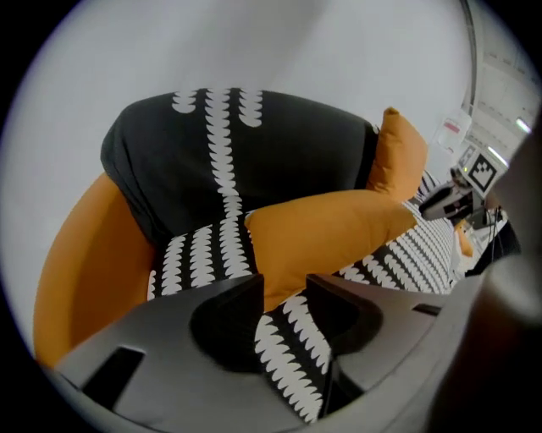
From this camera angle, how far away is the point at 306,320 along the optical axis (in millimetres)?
164

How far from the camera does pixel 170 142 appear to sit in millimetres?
172

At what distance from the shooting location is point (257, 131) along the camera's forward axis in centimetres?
23.4

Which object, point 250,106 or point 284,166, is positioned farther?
point 284,166

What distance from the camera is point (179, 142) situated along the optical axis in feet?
0.589

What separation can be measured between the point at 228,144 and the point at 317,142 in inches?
8.56

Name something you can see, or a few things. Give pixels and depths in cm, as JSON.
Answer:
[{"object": "cushion", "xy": [331, 233], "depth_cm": 16.4}]

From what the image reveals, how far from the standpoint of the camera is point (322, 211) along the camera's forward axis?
18.2 cm

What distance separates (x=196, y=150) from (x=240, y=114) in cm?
11.1

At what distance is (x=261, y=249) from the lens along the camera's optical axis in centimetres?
17.3

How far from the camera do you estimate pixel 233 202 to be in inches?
11.35

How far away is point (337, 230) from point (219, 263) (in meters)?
0.212

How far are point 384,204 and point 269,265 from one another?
237 mm

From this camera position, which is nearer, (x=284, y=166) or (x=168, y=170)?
(x=168, y=170)

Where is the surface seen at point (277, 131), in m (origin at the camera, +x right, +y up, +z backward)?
(0.002, 0.177, -0.249)

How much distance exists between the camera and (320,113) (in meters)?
0.269

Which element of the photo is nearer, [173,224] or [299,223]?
[299,223]

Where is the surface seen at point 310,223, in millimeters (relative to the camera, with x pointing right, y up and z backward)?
(46, -14, -170)
